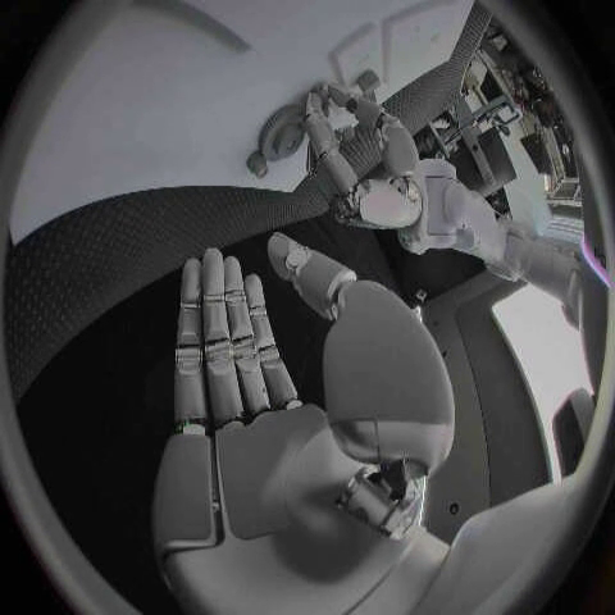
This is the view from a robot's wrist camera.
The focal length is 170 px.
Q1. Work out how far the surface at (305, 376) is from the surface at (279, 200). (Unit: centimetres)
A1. roughly 75.5 cm

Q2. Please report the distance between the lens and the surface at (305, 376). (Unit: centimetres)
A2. 91.4 cm or so.

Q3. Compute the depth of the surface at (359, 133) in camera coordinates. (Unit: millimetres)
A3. The depth is 272 mm.

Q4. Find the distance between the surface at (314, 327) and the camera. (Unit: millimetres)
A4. Maybe 1069 mm.

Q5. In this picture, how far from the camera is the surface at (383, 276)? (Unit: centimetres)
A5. Close to 248.3 cm.

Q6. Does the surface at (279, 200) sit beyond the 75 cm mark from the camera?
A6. No.

